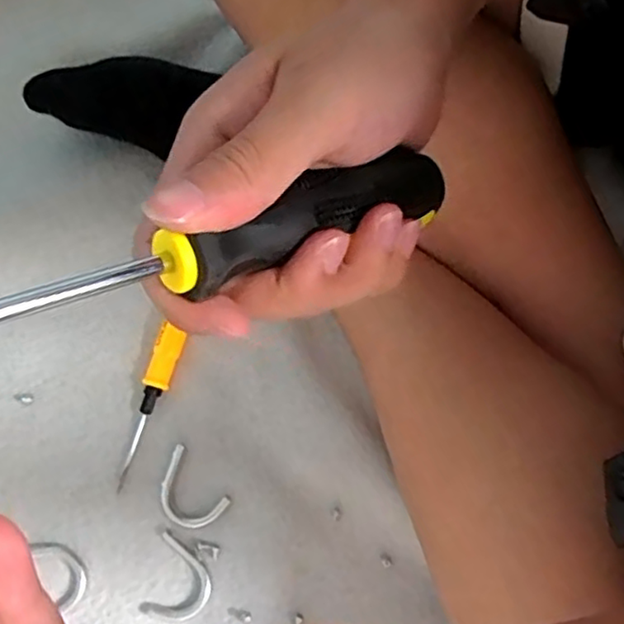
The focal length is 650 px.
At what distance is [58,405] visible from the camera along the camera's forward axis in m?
0.370

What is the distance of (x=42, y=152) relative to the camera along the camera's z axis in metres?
0.404

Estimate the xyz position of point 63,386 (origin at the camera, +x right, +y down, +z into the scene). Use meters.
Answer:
(-0.143, 0.043, 0.374)

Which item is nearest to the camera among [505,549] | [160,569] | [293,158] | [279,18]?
[293,158]

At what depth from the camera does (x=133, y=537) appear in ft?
1.162

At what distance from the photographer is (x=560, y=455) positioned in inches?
11.07

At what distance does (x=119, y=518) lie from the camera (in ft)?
1.165

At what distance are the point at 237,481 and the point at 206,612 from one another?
0.070 meters

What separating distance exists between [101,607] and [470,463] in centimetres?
21.4

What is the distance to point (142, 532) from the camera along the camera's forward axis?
355mm

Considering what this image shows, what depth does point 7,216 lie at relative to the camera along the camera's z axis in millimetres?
385

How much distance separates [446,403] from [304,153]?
0.171 metres

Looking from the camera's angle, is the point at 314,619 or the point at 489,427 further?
the point at 314,619

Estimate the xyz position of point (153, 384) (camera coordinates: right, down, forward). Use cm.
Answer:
(-9.0, 4.1, 36.8)

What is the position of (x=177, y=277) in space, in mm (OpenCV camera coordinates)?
(-35, -9, 172)

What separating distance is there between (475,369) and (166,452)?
177 mm

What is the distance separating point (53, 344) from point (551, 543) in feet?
0.941

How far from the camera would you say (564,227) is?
0.335 metres

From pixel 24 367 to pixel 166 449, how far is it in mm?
97

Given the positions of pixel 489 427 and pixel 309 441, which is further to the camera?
pixel 309 441

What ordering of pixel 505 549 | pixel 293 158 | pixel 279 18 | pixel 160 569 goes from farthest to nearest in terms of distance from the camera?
pixel 160 569 → pixel 279 18 → pixel 505 549 → pixel 293 158

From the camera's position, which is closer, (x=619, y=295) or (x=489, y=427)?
(x=489, y=427)

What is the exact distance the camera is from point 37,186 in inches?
15.55
